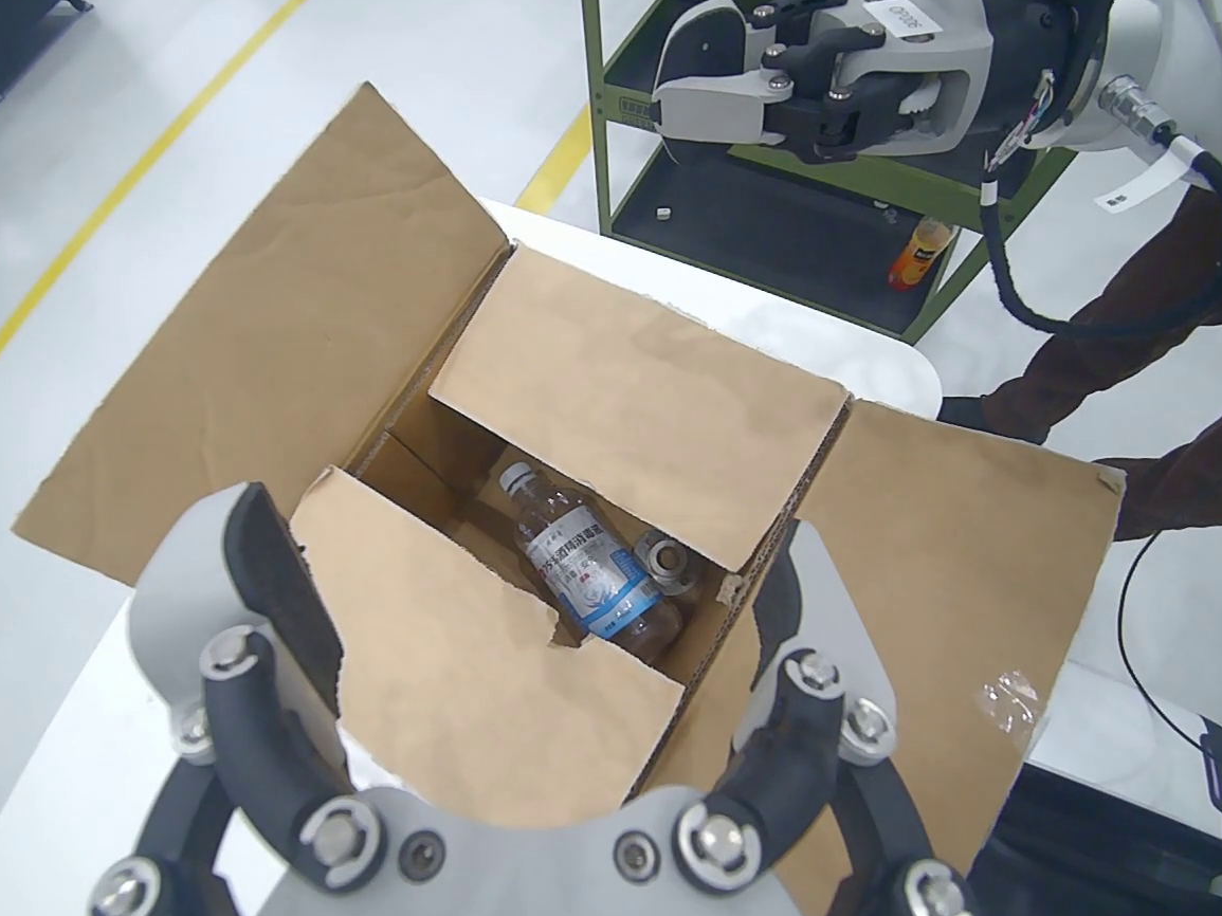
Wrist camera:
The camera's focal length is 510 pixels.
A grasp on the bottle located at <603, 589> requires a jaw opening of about 0.06 metres.
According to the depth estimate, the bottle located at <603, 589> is 0.36 metres from the camera.
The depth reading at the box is 0.31 metres.
